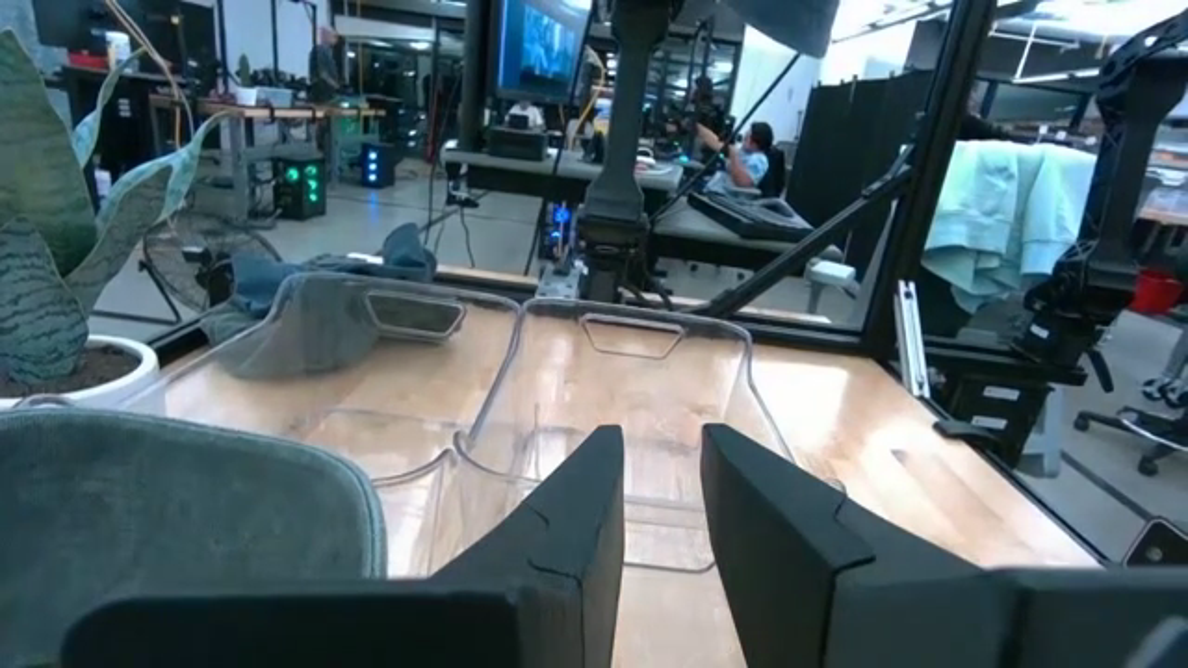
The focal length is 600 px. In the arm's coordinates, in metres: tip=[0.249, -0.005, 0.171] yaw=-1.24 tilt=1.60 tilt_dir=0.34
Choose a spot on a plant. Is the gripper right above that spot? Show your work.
Plant: pixel (67, 247)
Going straight down, the gripper lands: below the picture
Offset right in the picture ≈ -0.276 m
Offset up in the picture ≈ 0.198 m
Picture right, in the arm's axes = (cos(yaw), sin(yaw)) = (cos(-1.24), sin(-1.24)) = (0.325, -0.946)
Picture up, in the arm's axes = (-sin(yaw), cos(yaw)) = (0.946, 0.325)
Move = offset right × picture right + offset up × picture up = -0.276 × (0.325, -0.946) + 0.198 × (0.946, 0.325) = (0.098, 0.325) m
Goal = tip + move = (0.249, -0.005) + (0.098, 0.325) = (0.347, 0.320) m
Distance to move = √(0.098² + 0.325²) = 0.339 m
Lined up (within 0.02 m)? 0.339 ≥ 0.02, so no
